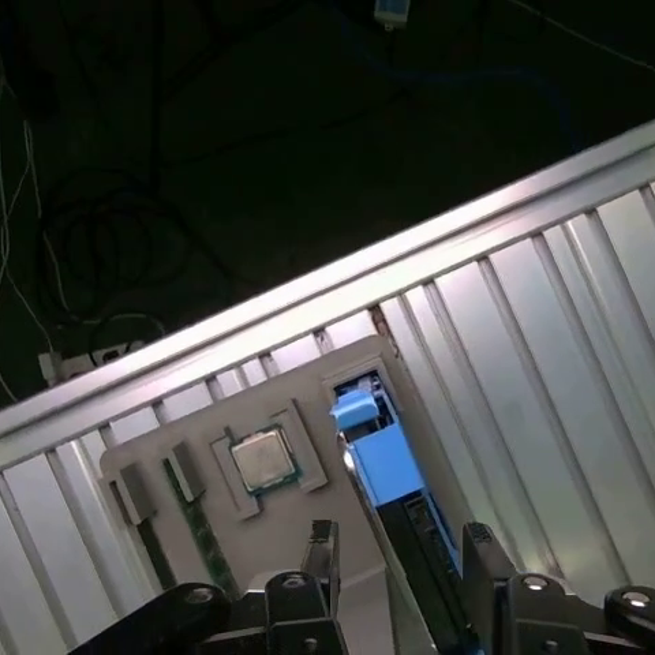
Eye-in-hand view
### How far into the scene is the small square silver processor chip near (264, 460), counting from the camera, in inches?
Approx. 13.4 in.

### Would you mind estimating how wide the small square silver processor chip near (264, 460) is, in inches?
Approx. 1.3 in.

